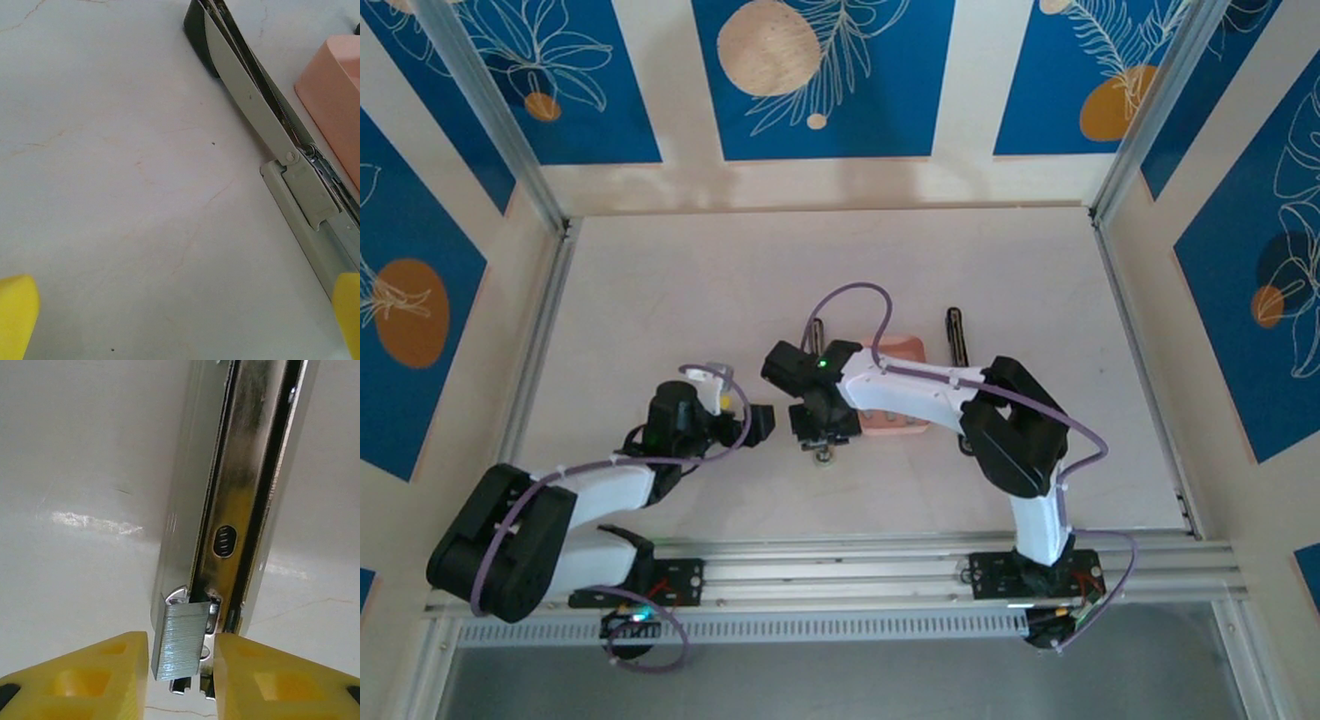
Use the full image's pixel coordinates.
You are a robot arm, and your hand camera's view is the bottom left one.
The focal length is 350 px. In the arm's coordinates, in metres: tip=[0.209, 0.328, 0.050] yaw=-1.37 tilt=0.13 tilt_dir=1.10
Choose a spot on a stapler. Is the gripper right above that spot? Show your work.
Stapler: at (257, 464)
Spot straight below the gripper: (182, 644)
Error right in the picture ≈ 0.017 m
Error up in the picture ≈ 0.050 m
Picture right, in the arm's axes = (cos(yaw), sin(yaw)) = (cos(-1.37), sin(-1.37)) = (0.199, -0.980)
Picture up, in the arm's axes = (-sin(yaw), cos(yaw)) = (0.980, 0.199)
Move = error right * picture right + error up * picture up = 0.017 * (0.199, -0.980) + 0.050 * (0.980, 0.199) = (0.052, -0.007) m
New position = tip + move = (0.209, 0.328) + (0.052, -0.007) = (0.261, 0.321) m
Distance to move = sqrt(0.052^2 + (-0.007)^2) = 0.052 m
Lined up (within 0.02 m)? 0.052 >= 0.02, so no
